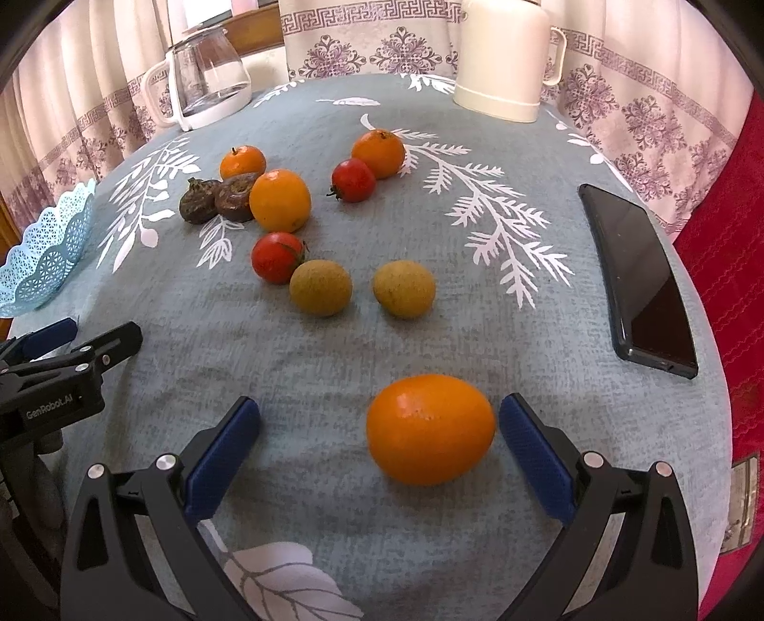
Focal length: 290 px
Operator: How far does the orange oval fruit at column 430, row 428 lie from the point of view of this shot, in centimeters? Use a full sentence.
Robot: The camera sees the orange oval fruit at column 430, row 428 at a depth of 7.6 centimeters.
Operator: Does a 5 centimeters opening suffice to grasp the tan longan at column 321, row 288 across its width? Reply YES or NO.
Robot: YES
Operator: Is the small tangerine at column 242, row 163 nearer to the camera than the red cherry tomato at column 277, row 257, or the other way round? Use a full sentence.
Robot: Between the red cherry tomato at column 277, row 257 and the small tangerine at column 242, row 163, the one closer to the camera is the red cherry tomato.
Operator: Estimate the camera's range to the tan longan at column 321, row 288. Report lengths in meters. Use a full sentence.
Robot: The range from the camera to the tan longan at column 321, row 288 is 0.124 meters.
